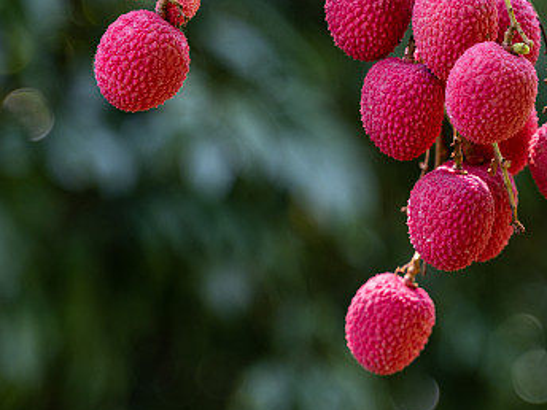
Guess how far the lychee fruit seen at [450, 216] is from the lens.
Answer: Around 58.3cm.
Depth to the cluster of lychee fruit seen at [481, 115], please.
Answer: Around 56.4cm.
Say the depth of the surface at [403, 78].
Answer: Around 60.4cm.
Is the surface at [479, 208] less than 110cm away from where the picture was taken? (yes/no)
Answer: Yes.
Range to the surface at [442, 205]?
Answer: Around 58.4cm.
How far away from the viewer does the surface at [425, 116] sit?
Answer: Around 59.8cm.
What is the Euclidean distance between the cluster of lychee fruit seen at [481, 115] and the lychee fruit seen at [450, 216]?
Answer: Around 4.1cm.
